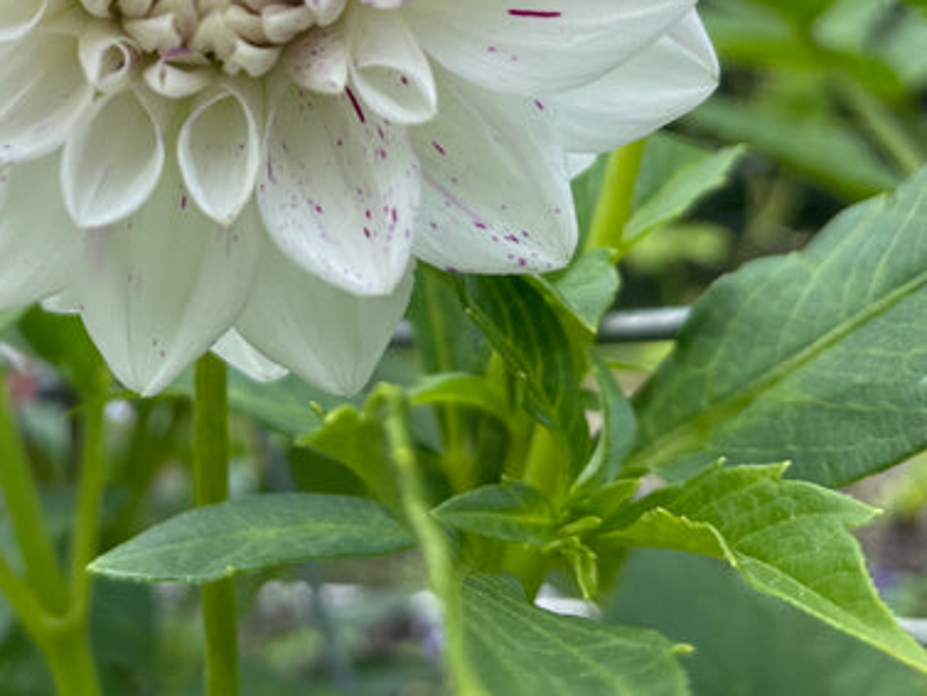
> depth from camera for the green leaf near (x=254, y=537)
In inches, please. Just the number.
9.7
